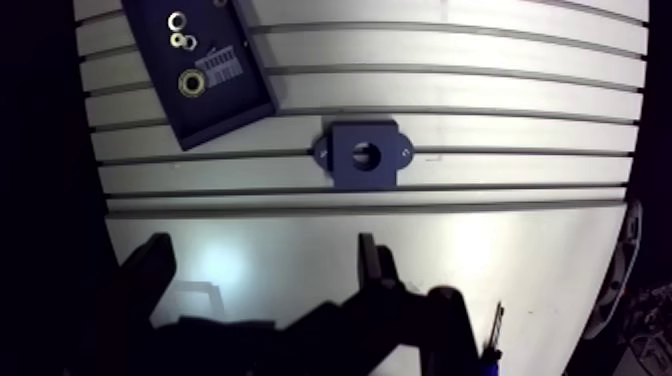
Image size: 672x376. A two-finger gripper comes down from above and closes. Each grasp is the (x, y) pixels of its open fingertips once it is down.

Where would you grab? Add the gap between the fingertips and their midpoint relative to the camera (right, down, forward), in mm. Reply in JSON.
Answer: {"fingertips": [[326, 152], [402, 152]], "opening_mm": 90, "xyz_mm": [39, -54, 450]}

